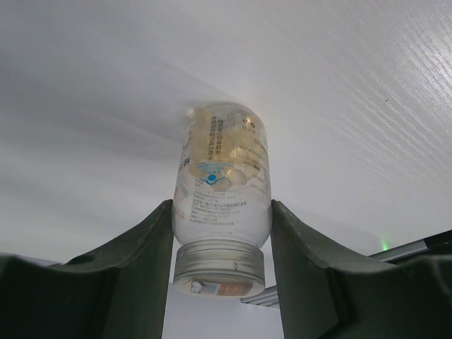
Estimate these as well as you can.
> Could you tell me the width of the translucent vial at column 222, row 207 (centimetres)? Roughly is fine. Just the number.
5
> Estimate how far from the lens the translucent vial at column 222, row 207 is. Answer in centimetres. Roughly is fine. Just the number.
12
